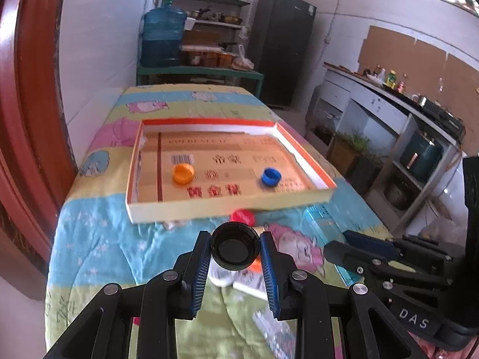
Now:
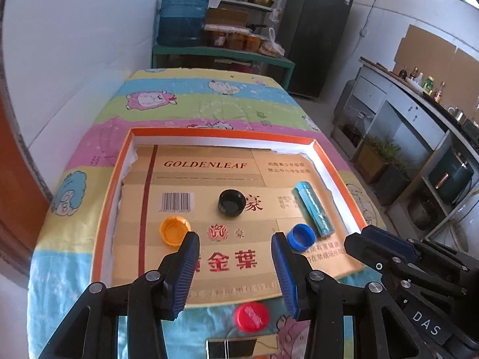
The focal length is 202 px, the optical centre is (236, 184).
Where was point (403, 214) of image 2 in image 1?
[380, 198]
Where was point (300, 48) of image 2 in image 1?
[269, 61]
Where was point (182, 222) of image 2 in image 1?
[187, 169]
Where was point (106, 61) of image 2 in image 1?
[110, 76]
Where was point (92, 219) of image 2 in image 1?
[119, 174]
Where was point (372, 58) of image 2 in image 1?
[335, 62]
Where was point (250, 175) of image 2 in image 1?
[230, 145]
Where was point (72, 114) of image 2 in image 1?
[91, 112]
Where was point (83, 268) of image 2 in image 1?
[113, 204]
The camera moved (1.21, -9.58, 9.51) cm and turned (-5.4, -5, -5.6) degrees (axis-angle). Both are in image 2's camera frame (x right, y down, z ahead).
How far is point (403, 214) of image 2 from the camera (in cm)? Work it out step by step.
Match in image 1: (380, 198)
Lens distortion: too large to triangulate
Depth ≈ 93.6 cm
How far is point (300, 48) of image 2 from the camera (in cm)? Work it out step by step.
Match in image 1: (269, 61)
Lens distortion: too large to triangulate
Depth ≈ 168.7 cm
